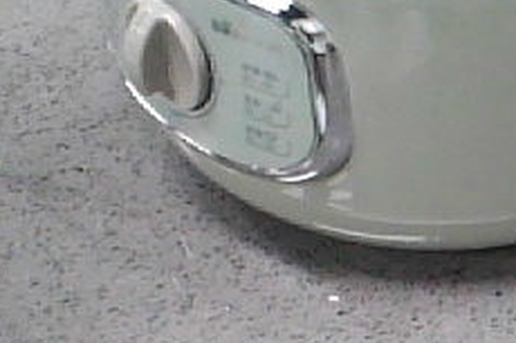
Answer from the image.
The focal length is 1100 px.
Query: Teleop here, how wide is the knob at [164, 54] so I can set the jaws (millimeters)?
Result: It measures about 37 mm.
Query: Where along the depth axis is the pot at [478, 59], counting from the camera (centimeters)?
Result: It's roughly 32.5 cm from the lens.
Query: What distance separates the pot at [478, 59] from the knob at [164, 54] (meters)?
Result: Just about 0.103 m.
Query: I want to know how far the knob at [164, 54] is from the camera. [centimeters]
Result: About 35.4 cm from the camera.
